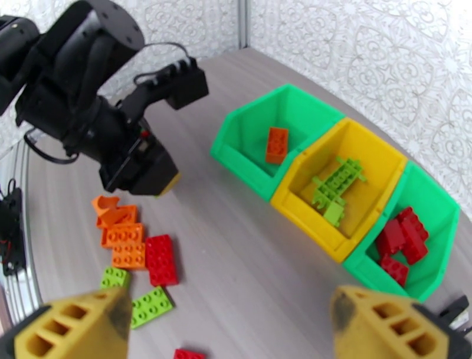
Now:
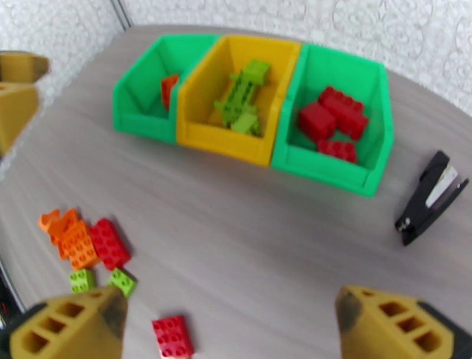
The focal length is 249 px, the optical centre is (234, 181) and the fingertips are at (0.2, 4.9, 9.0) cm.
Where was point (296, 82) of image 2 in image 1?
[394, 201]
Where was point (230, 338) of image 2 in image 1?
out of view
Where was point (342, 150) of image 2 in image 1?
[398, 271]
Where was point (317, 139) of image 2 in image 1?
[383, 253]
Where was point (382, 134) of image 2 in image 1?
[435, 272]
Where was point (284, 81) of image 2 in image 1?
[385, 195]
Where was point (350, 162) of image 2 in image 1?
[399, 284]
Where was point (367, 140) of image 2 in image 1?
[419, 269]
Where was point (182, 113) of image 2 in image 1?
[289, 179]
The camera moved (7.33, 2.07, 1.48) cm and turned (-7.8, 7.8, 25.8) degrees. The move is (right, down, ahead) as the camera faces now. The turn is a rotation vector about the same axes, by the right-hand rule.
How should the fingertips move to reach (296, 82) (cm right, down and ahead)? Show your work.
Match in image 1: (394, 201)
Lens distortion: too large to triangulate
Depth by eye ≈ 25.0 cm
Right of the camera ≈ 6.9 cm
Down from the camera ≈ -10.8 cm
From the fingertips = (right, down, depth) − fingertips = (6.9, -10.8, 25.0) − (0.2, 4.9, 9.0) = (6.7, -15.7, 16.0) cm
Between the fingers? no
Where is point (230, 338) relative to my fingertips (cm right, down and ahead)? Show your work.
Match in image 1: out of view, so can't triangulate
Depth by eye ≈ 21.7 cm
Right of the camera ≈ -0.3 cm
Down from the camera ≈ 16.3 cm
From the fingertips = (right, down, depth) − fingertips = (-0.3, 16.3, 21.7) − (0.2, 4.9, 9.0) = (-0.5, 11.4, 12.7) cm
Between the fingers? no
